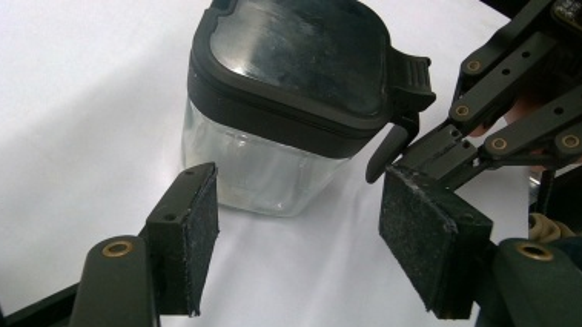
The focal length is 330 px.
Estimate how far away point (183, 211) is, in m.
0.077
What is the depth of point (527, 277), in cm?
5.8
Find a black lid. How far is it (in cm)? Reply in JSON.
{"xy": [291, 80], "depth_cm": 11.7}
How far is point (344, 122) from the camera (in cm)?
11.7
